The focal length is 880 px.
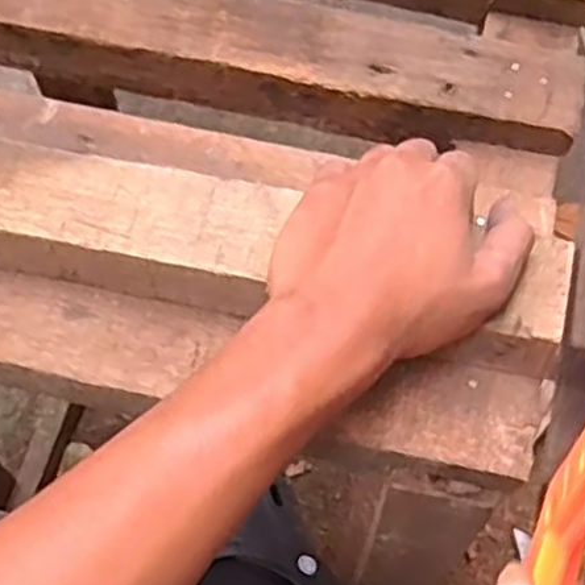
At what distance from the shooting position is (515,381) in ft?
1.402

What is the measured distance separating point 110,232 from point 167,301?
48 millimetres

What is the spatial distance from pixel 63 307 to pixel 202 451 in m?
0.167

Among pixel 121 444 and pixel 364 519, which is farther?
pixel 364 519

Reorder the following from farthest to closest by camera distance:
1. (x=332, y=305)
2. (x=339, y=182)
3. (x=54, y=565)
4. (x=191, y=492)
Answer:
(x=339, y=182) > (x=332, y=305) > (x=191, y=492) > (x=54, y=565)

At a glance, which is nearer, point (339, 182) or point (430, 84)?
point (339, 182)

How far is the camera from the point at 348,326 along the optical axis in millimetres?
361

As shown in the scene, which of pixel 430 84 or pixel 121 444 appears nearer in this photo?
pixel 121 444

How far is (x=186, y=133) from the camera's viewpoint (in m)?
0.505

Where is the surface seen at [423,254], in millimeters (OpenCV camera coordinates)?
(56, -15, 379)

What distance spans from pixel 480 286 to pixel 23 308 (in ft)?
0.749

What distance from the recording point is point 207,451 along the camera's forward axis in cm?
31.6

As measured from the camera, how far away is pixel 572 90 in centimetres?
52.0

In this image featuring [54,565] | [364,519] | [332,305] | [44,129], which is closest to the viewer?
[54,565]

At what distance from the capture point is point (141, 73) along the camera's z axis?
55.8cm

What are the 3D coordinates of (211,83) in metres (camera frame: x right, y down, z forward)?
(-0.049, -0.123, 0.548)

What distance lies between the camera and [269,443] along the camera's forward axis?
32.5 cm

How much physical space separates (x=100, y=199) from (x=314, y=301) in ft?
0.438

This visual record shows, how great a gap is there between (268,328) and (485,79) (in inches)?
9.73

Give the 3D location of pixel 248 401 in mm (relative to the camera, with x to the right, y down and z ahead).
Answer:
(-17, 42, 333)

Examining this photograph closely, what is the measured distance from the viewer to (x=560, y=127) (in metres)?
0.517

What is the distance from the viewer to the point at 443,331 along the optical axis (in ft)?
1.257

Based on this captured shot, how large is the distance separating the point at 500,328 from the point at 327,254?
89 millimetres
